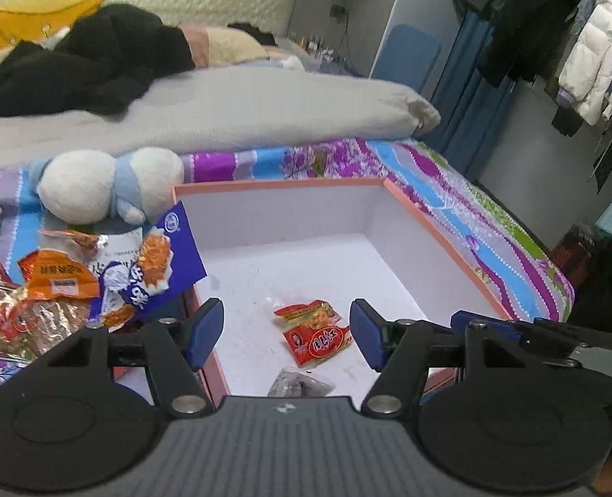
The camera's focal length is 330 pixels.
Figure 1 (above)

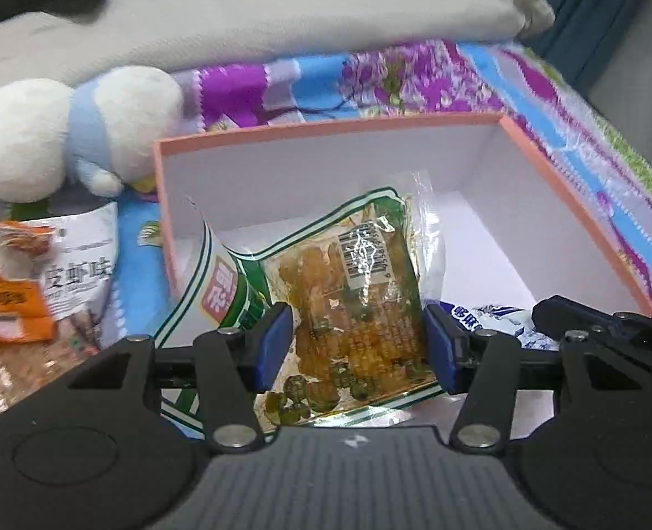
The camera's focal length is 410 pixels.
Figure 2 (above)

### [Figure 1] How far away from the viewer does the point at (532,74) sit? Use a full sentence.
In camera coordinates, the point at (532,74) has a depth of 112.6 centimetres.

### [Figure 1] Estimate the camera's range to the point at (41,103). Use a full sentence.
The depth at the point at (41,103) is 48.4 centimetres.

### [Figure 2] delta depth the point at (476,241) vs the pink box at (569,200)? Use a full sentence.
Subtracting the depth of the pink box at (569,200) from that of the point at (476,241) gives 9.9 centimetres.

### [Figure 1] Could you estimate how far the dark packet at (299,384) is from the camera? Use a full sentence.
The distance from the camera to the dark packet at (299,384) is 30.8 centimetres.

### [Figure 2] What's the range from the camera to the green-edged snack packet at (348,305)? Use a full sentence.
The depth of the green-edged snack packet at (348,305) is 14.5 centimetres.

